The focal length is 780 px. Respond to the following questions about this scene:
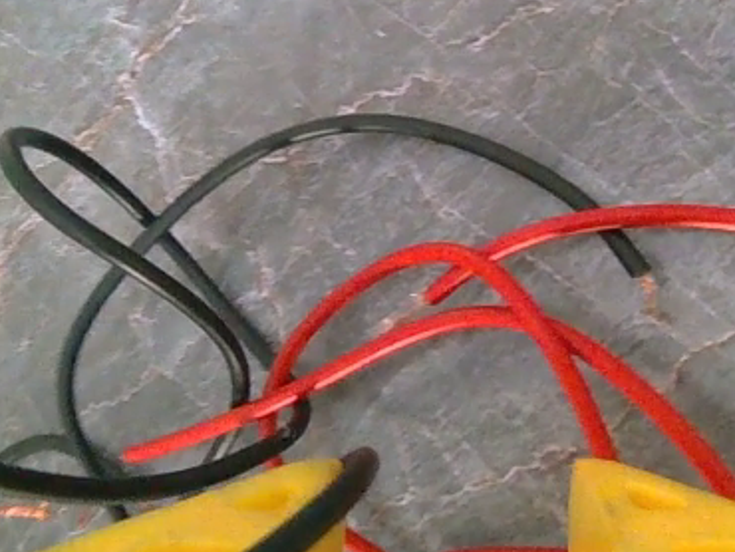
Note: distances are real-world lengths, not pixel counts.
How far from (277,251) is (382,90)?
3.7cm

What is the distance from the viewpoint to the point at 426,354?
0.134 m

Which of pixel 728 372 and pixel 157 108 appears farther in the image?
pixel 157 108

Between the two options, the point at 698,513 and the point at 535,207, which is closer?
the point at 698,513

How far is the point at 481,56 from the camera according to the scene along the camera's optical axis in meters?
0.130

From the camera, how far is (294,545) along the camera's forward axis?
0.073 metres

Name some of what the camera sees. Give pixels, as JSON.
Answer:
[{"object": "black cable", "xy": [146, 265]}]

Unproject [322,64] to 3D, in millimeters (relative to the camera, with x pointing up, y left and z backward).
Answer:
(41, 9, -148)

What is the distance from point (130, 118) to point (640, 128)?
0.369 ft

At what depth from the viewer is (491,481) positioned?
4.99 inches

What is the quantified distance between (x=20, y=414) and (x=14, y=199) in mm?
50

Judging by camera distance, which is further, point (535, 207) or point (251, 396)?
point (251, 396)

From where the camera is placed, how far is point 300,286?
5.85 inches

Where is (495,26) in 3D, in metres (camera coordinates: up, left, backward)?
(0.043, -0.022, -0.129)

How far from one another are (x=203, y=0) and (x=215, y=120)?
0.027 m

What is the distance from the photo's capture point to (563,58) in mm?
123

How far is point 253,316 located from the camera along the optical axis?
15.4 centimetres

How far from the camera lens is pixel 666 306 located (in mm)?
113
